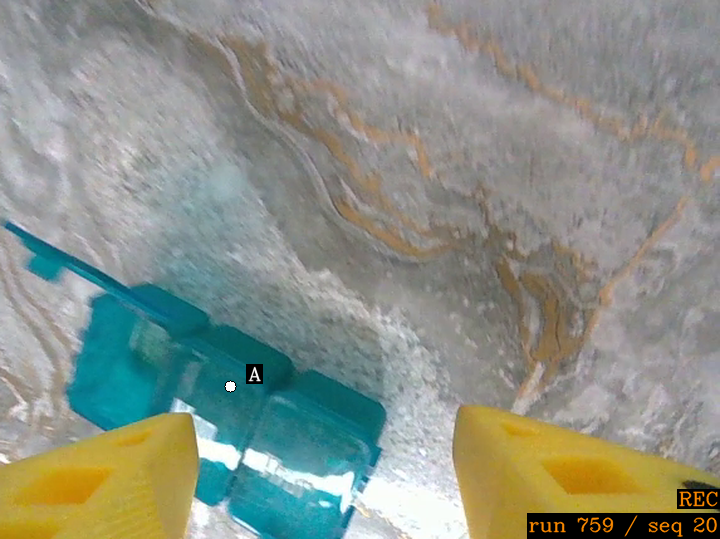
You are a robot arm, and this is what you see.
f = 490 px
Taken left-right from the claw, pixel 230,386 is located 2.3 cm to the left.
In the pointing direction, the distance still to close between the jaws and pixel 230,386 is 2.6 cm.
